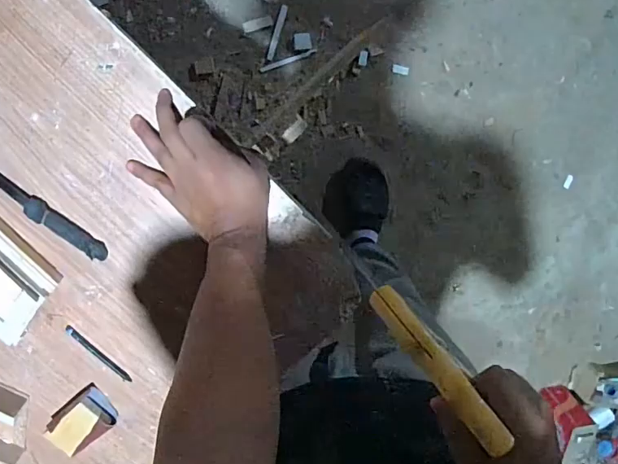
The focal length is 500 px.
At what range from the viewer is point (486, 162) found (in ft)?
4.320

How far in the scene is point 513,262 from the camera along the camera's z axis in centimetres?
141.1

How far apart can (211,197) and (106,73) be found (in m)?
0.183

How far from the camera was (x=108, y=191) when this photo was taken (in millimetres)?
516

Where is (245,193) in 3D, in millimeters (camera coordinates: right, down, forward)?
(-60, -37, 468)

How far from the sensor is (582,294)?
4.822ft

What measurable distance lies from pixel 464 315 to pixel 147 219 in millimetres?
1133

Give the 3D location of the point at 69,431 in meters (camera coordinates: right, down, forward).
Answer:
(-0.328, 0.256, 0.578)

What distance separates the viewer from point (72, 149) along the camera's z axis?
1.638 ft

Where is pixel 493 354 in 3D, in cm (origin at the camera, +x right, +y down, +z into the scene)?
(58.0, 37.9, 147.1)

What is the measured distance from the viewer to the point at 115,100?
0.491m

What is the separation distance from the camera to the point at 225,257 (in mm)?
434

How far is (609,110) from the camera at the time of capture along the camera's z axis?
130.5 centimetres

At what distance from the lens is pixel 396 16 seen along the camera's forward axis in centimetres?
117.6
